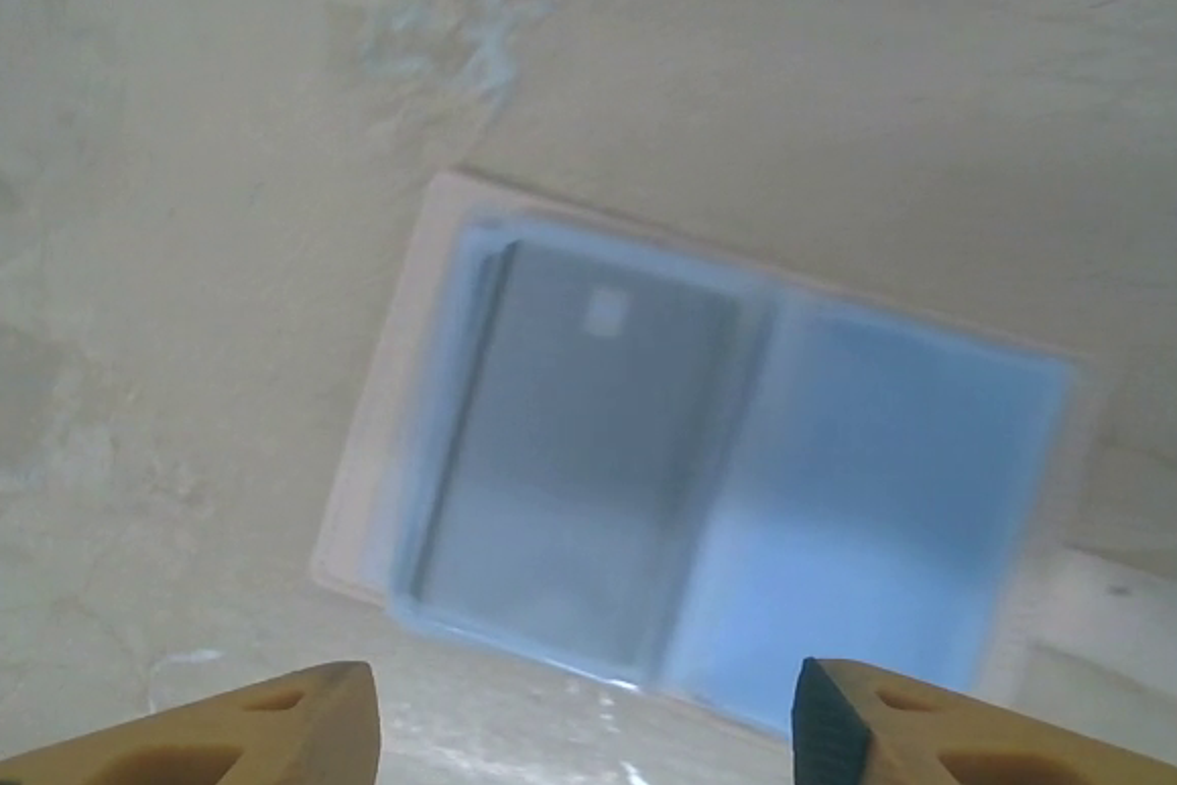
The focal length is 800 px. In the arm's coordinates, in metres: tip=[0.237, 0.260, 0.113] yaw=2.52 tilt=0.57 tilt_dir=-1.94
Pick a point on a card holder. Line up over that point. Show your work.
Card holder: at (712, 519)
Where the gripper would land: (655, 590)
Error right in the picture ≈ 0.013 m
Error up in the picture ≈ 0.015 m
Picture right, in the arm's axes = (cos(yaw), sin(yaw)) = (cos(2.52), sin(2.52)) = (-0.813, 0.582)
Picture up, in the arm's axes = (-sin(yaw), cos(yaw)) = (-0.582, -0.813)
Move = error right · picture right + error up · picture up = 0.013 · (-0.813, 0.582) + 0.015 · (-0.582, -0.813) = (-0.019, -0.005) m
Goal = tip + move = (0.237, 0.260) + (-0.019, -0.005) = (0.218, 0.255) m
Distance to move = √((-0.019)² + (-0.005)²) = 0.01965 m
Lined up before moving (within 0.02 m)? 0.01965 < 0.02, so yes
